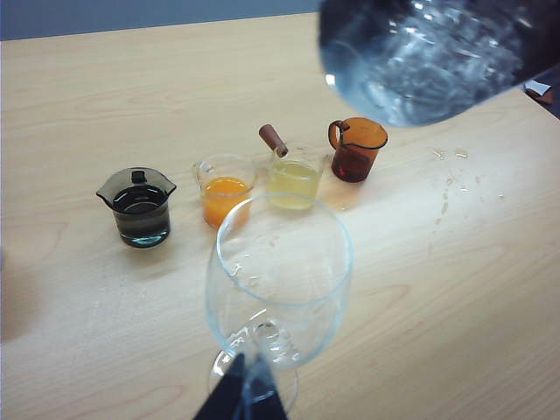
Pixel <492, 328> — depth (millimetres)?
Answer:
The camera is 402 mm from pixel <492, 328>.
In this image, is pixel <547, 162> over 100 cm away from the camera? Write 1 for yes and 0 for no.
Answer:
0
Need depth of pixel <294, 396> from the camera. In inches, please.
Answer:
Maybe 13.1 in.
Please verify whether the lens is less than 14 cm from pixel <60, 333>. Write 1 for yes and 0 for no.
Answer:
0
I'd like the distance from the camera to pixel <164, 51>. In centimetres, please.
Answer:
Its depth is about 63.1 cm.
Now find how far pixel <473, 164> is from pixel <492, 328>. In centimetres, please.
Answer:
The distance is about 25.3 cm.
